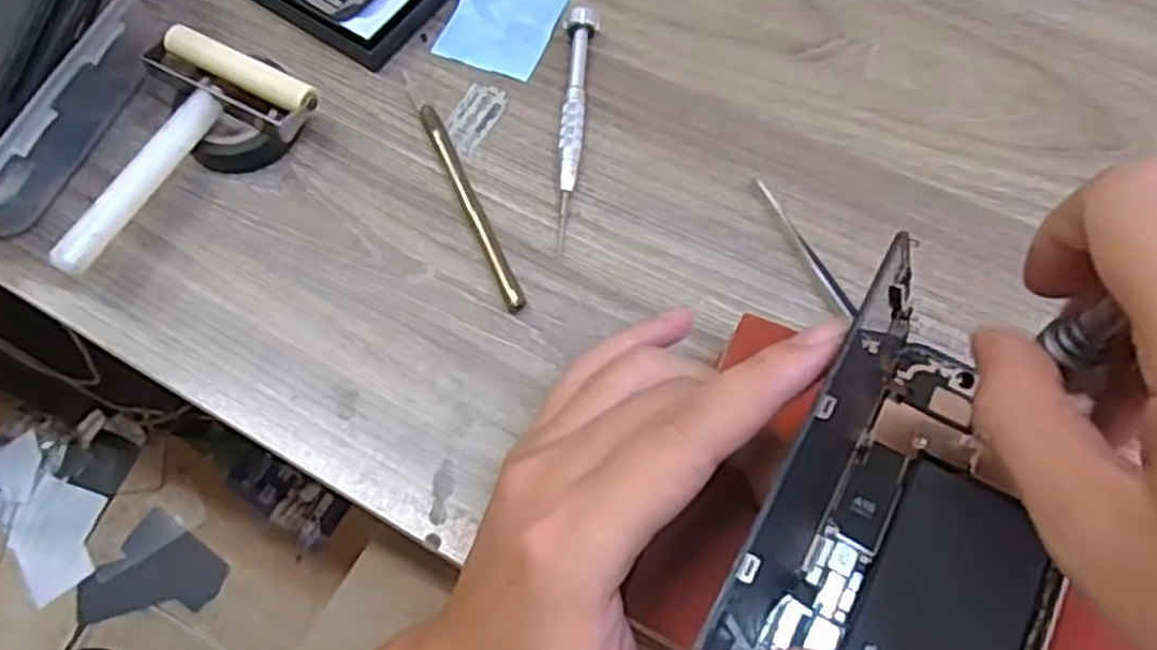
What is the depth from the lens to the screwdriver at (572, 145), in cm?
38.5
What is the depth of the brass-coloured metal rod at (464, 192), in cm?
37.7
